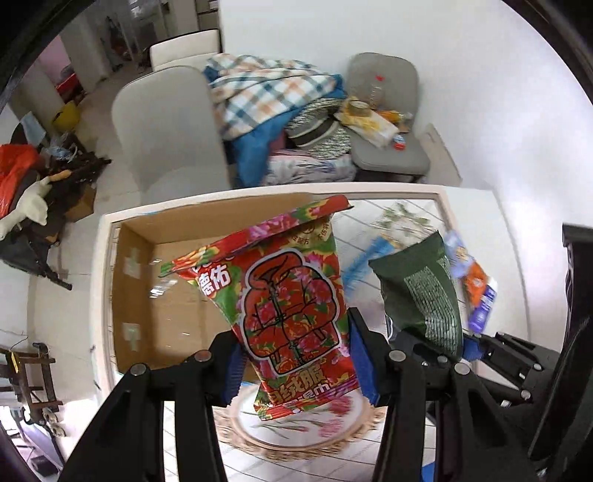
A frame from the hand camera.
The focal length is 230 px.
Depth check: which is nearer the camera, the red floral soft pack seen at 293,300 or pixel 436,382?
Pixel 436,382

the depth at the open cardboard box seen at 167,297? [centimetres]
35.8 centimetres

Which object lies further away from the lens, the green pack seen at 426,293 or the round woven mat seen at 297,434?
The round woven mat

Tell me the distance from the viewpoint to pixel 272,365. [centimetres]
9.4 centimetres

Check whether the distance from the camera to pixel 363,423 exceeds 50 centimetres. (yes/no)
No

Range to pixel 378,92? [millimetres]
828 millimetres

